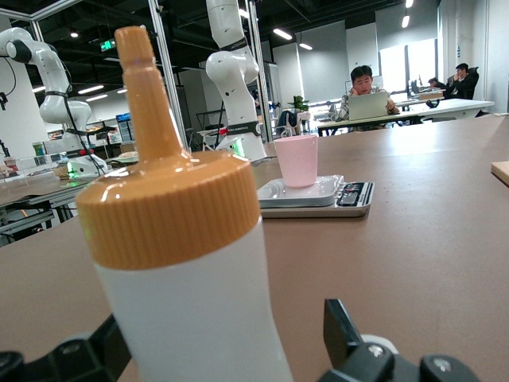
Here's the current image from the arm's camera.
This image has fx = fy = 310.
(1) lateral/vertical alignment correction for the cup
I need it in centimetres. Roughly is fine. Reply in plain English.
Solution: 8 centimeters to the right and 7 centimeters up, then it's aligned.
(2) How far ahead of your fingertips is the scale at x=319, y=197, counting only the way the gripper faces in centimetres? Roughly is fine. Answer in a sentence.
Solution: The scale is 31 centimeters ahead.
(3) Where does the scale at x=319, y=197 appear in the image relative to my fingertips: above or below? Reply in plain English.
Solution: The scale at x=319, y=197 appears above the fingertips in the image.
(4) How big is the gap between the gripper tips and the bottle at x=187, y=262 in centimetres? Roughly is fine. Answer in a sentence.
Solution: I estimate 10 centimeters.
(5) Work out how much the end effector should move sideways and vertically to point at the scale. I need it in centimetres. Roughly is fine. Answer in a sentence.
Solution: Jog 11 centimeters to the right and 2 centimeters up.
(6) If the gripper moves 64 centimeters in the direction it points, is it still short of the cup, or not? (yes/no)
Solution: No.
